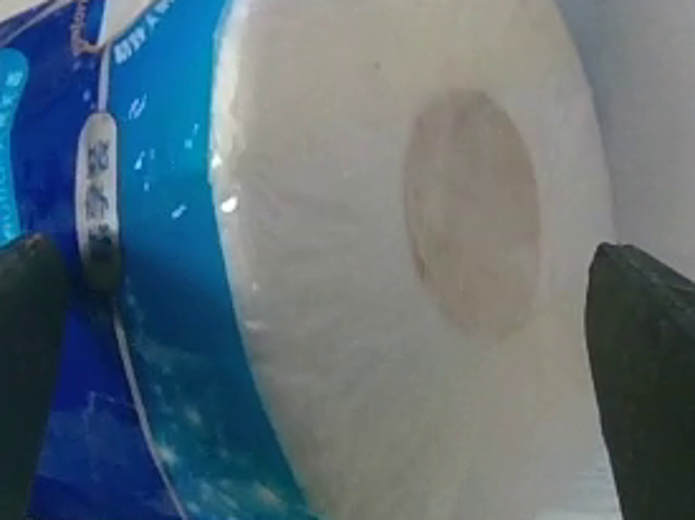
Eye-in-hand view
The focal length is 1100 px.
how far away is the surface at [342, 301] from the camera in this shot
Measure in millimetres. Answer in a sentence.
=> In camera coordinates, the surface at [342, 301] has a depth of 146 mm.
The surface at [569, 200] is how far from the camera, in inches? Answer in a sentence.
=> The range from the camera to the surface at [569, 200] is 7.4 in.
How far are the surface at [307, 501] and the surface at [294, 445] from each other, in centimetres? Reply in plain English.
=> Straight-line distance, the surface at [307, 501] to the surface at [294, 445]: 0.9 cm.
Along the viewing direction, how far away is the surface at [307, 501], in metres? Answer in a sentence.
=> The estimated depth of the surface at [307, 501] from the camera is 0.149 m.
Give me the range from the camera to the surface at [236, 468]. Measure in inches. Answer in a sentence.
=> The surface at [236, 468] appears at a camera distance of 5.9 in.
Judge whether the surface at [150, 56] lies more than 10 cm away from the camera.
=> yep
